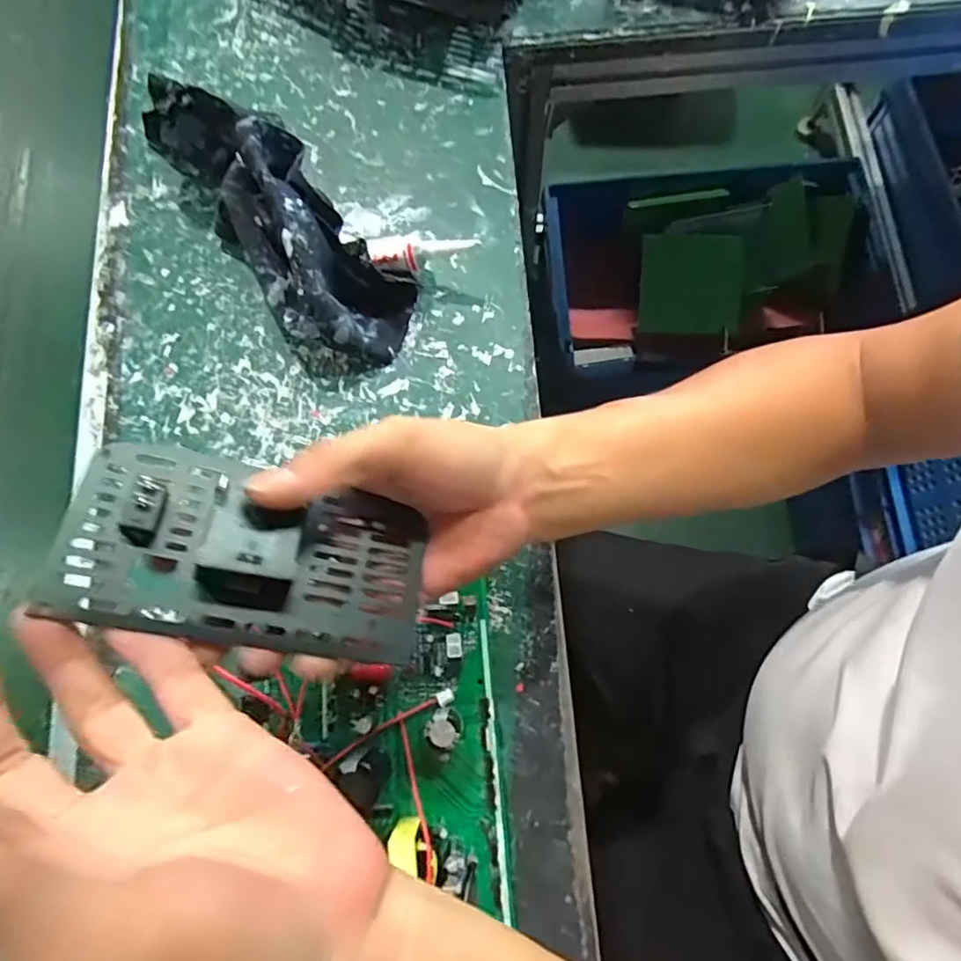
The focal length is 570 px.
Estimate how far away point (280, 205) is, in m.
0.323
